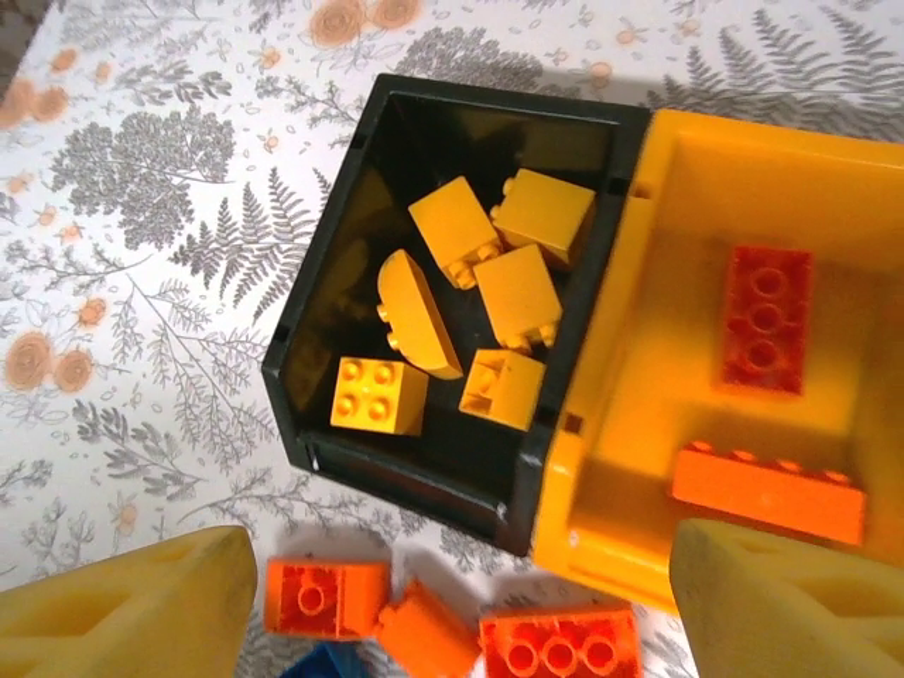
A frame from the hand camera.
1. Which side of the image would the orange-yellow bin at (721, 184) move toward on its way to the yellow brick at (382, 394), the left or the right?
Left.
2. Tell me whether the orange-yellow bin at (721, 184) is left or right of the black bin at (413, 112) in the image.
Right.
3. For moving the yellow brick at (382, 394) to the black bin at (413, 112), state the direction in the image: up or down.
Up.
4. With the orange-yellow bin at (721, 184) as the reference, is the yellow brick at (382, 394) down or up on screen?
Down.
